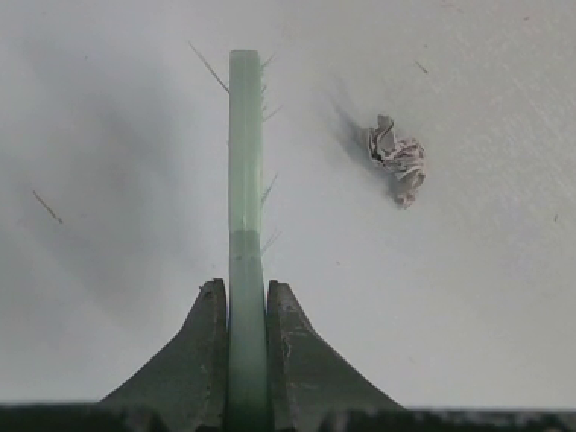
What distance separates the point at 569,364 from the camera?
0.388 metres

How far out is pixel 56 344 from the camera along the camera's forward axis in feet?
1.197

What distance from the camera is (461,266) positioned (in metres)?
0.375

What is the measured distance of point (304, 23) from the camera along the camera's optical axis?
35.0cm

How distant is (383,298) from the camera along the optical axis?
374mm

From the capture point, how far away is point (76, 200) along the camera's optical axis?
1.162 feet

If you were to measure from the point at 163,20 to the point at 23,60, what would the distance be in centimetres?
8.6

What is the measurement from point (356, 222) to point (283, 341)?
27.1 cm

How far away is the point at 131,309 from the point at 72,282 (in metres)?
0.040

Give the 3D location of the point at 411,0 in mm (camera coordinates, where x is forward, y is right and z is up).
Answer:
(352, 72, 127)

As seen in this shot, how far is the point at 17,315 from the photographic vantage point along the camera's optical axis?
361mm

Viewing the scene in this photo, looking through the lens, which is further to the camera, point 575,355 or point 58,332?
point 575,355

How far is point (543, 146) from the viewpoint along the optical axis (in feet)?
1.209

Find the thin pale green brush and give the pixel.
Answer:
[245, 177]

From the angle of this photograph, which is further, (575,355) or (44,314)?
(575,355)

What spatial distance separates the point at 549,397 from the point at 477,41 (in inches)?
9.07

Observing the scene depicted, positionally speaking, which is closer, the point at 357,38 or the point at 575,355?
the point at 357,38

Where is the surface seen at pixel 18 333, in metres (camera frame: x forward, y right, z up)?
(0.362, -0.168, -0.074)
